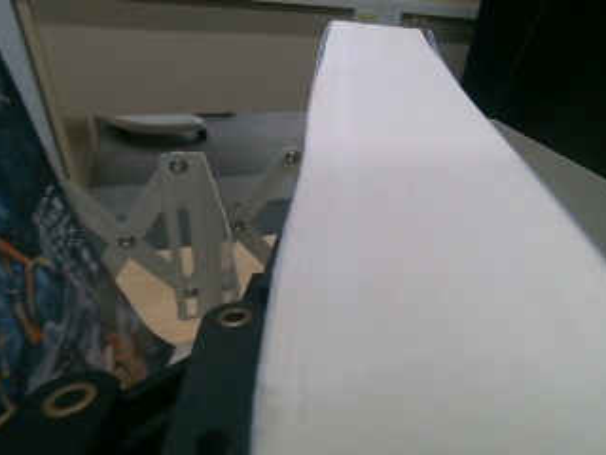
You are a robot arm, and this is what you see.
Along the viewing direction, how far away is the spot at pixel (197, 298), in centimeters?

I'd say 30 centimeters.

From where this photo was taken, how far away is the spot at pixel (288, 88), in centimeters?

I'd say 146 centimeters.

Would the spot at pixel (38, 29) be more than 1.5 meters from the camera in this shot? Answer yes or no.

no

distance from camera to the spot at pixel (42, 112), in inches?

Estimated at 50 inches.

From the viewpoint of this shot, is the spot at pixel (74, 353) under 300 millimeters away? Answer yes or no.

yes

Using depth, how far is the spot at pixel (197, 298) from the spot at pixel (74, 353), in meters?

approx 0.11 meters

